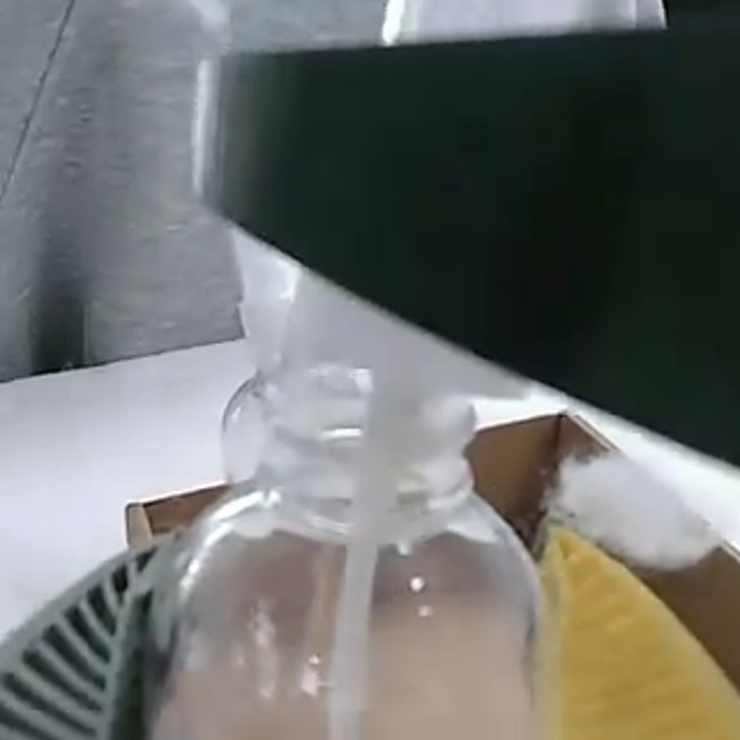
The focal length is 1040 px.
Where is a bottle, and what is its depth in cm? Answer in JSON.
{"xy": [254, 630], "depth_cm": 10.4}
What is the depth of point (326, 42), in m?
0.457
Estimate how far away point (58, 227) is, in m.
0.478
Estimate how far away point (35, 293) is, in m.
0.493
